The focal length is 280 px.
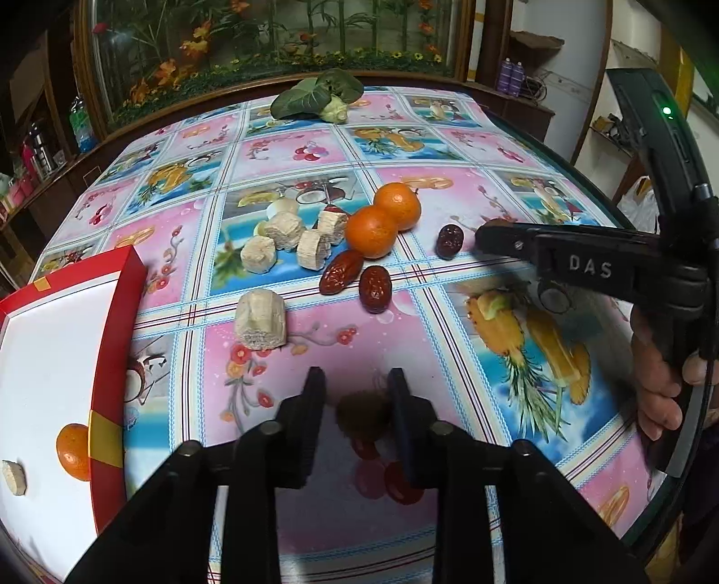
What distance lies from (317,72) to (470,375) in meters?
1.271

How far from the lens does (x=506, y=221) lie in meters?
0.205

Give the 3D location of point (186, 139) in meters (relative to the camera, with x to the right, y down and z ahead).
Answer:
(-0.285, -0.276, 0.337)

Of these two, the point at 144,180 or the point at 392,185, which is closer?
the point at 392,185

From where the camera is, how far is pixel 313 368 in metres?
0.123

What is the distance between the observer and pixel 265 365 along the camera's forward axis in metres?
0.128

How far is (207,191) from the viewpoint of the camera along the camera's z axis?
0.739 ft

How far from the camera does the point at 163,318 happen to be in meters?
0.142

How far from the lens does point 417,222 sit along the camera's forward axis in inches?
7.71

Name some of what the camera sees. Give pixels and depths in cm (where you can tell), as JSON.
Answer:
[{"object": "pale chunk", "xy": [15, 477]}, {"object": "glossy fruit-patterned tablecloth", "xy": [449, 189], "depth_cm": 22.8}, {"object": "red-rimmed white tray", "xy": [119, 314], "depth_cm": 11.9}, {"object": "leafy green vegetable", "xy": [321, 96], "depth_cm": 30.5}, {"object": "small round brown fruit", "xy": [363, 415], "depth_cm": 11.6}, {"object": "orange tangerine", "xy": [74, 452]}]

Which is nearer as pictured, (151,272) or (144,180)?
(151,272)

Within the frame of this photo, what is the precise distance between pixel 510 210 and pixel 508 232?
0.376 ft

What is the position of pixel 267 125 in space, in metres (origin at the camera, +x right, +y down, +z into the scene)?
(-0.137, -0.275, 0.346)

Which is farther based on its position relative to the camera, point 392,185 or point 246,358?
point 392,185

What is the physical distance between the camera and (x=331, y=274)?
0.484ft

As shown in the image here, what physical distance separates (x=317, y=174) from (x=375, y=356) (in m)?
0.183

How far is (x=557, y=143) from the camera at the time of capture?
3.468 ft

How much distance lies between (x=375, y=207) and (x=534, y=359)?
0.419 feet
